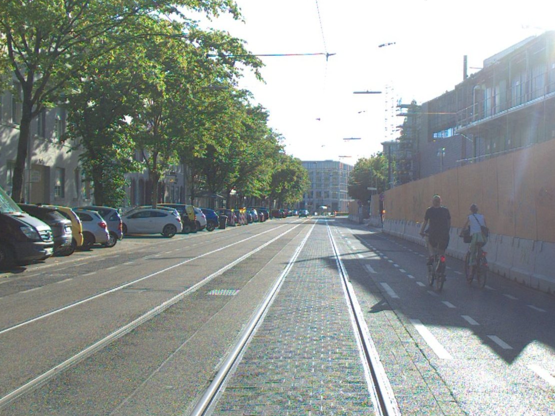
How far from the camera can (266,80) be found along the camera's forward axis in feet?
88.2

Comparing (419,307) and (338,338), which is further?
(419,307)

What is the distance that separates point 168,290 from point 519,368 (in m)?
8.53

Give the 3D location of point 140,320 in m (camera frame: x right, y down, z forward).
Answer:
(-1.83, 1.45, 11.04)

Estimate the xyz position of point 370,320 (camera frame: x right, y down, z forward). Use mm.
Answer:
(1300, 1499, 11193)

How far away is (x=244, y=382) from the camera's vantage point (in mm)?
7131

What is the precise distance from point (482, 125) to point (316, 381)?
39.2m

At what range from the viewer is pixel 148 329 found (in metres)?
10.2

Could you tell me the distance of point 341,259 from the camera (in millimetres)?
25330

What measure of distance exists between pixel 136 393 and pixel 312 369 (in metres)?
1.77

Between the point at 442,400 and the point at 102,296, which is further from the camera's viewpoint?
the point at 102,296

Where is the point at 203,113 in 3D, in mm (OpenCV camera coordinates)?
(-4460, -5489, 49617)

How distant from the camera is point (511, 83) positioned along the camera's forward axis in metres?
38.4

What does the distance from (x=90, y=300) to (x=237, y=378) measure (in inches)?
289

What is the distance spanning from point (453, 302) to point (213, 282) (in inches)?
208

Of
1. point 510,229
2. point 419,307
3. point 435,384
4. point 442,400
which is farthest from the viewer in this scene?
point 510,229

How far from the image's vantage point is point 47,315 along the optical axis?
11559 millimetres

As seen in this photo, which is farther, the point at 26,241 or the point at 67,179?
the point at 67,179

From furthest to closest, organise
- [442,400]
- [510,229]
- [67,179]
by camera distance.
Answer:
[67,179] → [510,229] → [442,400]

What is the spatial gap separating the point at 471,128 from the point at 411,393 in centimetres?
4080

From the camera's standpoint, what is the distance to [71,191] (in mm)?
47187

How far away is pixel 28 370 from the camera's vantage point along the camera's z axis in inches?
306

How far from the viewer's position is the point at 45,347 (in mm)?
9016
